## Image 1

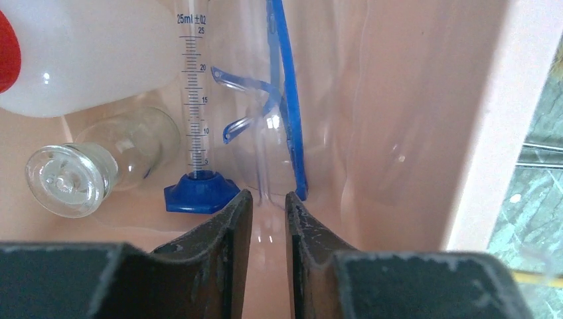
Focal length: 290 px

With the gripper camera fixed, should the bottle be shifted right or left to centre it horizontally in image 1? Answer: right
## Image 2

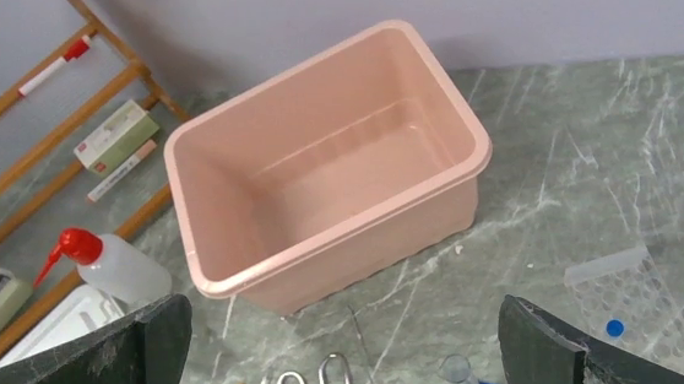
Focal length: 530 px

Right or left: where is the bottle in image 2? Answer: left
